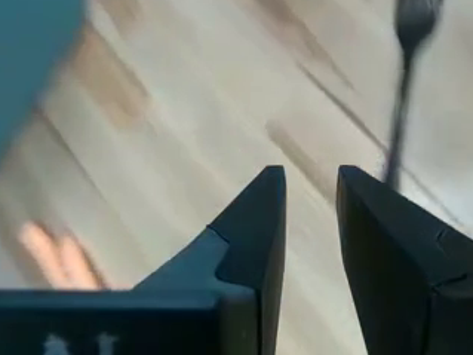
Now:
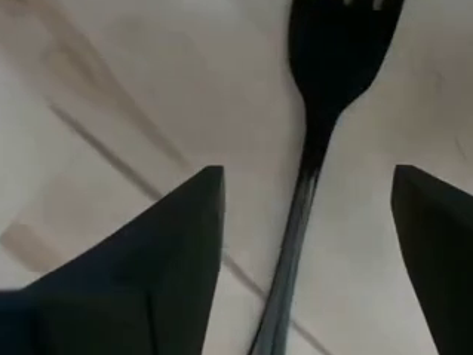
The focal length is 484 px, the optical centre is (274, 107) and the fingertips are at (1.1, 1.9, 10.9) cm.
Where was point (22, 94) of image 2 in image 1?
[285, 60]
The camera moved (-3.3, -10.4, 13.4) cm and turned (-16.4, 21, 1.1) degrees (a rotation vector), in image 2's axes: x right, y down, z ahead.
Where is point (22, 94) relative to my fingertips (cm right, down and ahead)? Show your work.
Match in image 1: (285, 60)
Lens distortion: small
Corrected for the turn = (285, 60) rotated by (16.4, -21, -1.1) degrees = (90, -96)
Shift in y = -96 - 94 = -190 px
Pixels from centre = -96 - 107 = -203 px
Depth = (focal length * move down - pixels from centre * move ahead) / shift = (484 * (-10.4) - (-203) * 13.4) / (-190) = (-5033.6 - (-2720.2)) / (-190) = -2313.4 / (-190) = 12.2 cm
Right of the camera = (x - centre x) * depth / focal length = (22 - 274) * 12.2 / 484 = -6.4 cm
Down from the camera = (y - centre y) * depth / focal length = (94 - 107) * 12.2 / 484 = -0.3 cm
From the fingertips = (right, down, depth) - fingertips = (-6.4, -0.3, 12.2) - (1.1, 1.9, 10.9) = (-7.5, -2.2, 1.3) cm
Between the fingers? no
